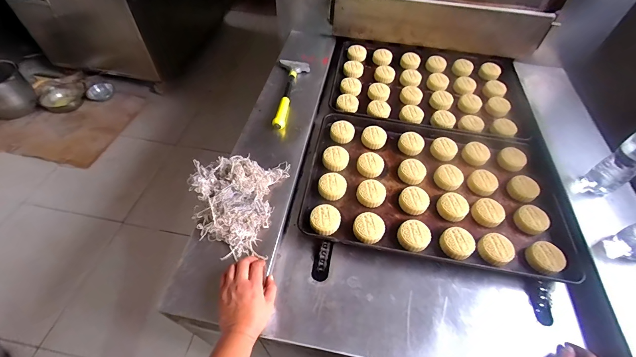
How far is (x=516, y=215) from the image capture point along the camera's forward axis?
2.310 feet

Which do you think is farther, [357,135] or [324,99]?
[324,99]

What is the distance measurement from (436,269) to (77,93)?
2.592m

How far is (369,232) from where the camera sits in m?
0.633

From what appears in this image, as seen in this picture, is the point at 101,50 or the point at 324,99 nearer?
the point at 324,99

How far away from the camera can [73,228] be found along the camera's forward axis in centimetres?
156.0

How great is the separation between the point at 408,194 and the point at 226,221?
416mm

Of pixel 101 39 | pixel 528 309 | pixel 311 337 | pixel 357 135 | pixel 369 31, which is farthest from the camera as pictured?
pixel 101 39

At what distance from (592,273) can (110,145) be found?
235.6 centimetres

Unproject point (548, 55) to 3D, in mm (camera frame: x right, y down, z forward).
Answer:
(823, -437, 1049)

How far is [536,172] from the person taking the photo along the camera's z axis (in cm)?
77.1

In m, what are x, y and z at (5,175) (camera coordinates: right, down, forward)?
(-1.696, -0.014, 1.600)

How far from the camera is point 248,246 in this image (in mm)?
589

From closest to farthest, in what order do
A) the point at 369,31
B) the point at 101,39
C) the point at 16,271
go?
the point at 369,31
the point at 16,271
the point at 101,39

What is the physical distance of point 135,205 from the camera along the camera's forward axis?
1.691 meters

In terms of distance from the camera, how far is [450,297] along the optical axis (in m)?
0.611

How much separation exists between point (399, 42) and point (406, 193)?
639mm

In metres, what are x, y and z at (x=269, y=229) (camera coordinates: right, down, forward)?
(-0.103, 0.107, 0.622)

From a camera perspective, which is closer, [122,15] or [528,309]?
[528,309]

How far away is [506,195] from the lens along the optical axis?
0.758 m

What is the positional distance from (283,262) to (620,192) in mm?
834

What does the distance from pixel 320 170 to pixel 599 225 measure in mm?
739

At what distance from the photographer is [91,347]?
1.280 meters
